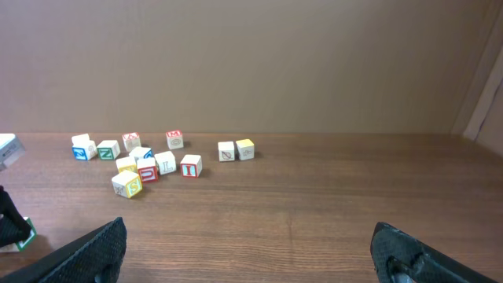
1. Tell me the along-axis distance from the gripper's tips to the cubes at <145, 166>. (in cm)
30.4 centimetres
2. Tell me whether the cubes at <145, 166> is left or right of the end effector.
left
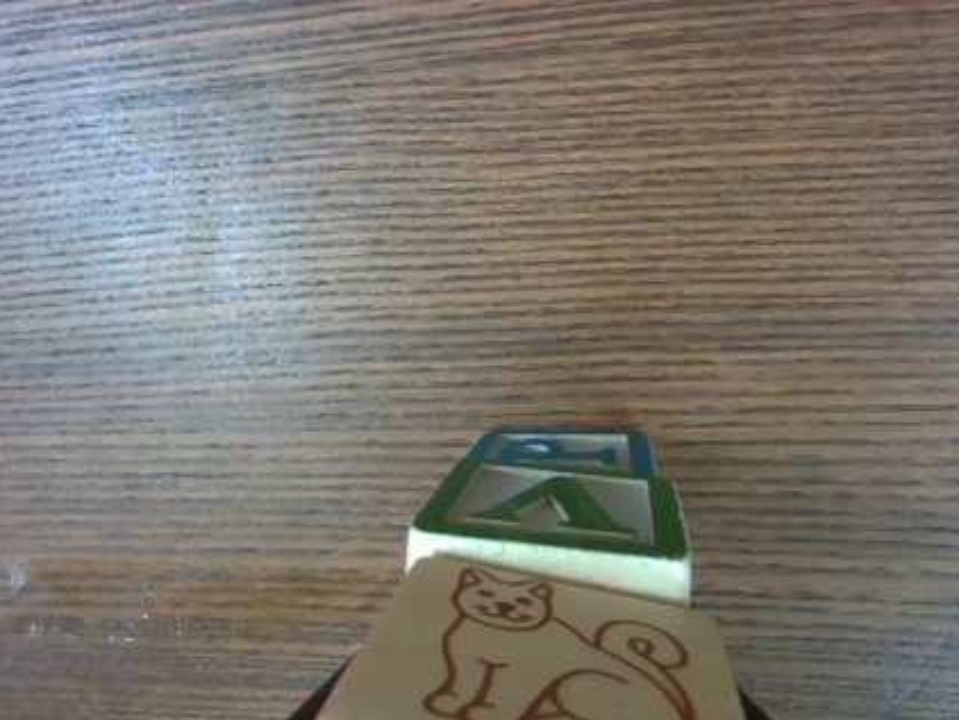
3. Tell me the along-axis distance from the gripper's tips to the blue-printed cube at <566, 446>. (in cm)
3.7 centimetres
